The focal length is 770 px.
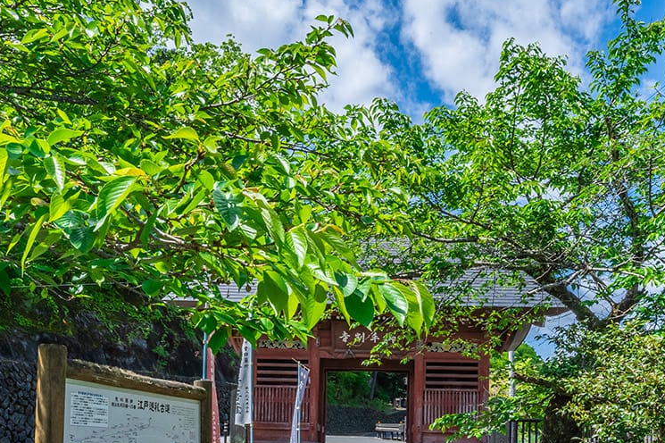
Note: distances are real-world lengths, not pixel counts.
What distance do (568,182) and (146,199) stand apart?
6.37 metres

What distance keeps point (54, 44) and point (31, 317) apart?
15.5 m

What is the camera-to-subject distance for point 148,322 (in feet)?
24.4

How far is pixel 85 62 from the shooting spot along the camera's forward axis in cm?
522

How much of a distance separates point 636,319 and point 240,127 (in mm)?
4313

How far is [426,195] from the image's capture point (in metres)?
8.08

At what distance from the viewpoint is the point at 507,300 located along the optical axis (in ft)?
51.6

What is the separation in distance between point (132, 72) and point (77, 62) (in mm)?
362

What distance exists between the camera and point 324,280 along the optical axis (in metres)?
1.81

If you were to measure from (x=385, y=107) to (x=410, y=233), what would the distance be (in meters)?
1.74

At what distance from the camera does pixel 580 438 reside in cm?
830

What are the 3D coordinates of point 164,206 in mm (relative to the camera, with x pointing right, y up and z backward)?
(-463, 33, -2183)

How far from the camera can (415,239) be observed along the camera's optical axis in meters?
7.77

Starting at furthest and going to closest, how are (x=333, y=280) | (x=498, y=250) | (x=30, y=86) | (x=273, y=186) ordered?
(x=498, y=250) > (x=30, y=86) > (x=273, y=186) > (x=333, y=280)

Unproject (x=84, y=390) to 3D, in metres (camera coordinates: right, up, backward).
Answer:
(-1.69, -1.17, -5.28)

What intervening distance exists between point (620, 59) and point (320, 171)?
15.1 ft

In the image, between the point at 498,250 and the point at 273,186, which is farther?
the point at 498,250

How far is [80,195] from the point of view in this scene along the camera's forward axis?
2089 millimetres

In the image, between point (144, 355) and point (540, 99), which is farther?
point (144, 355)

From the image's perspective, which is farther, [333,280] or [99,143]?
[99,143]

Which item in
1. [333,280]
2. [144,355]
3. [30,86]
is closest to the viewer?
[333,280]

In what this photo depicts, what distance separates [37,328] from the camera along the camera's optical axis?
20380 mm

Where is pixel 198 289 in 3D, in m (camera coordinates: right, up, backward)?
(-0.74, -0.40, -4.35)
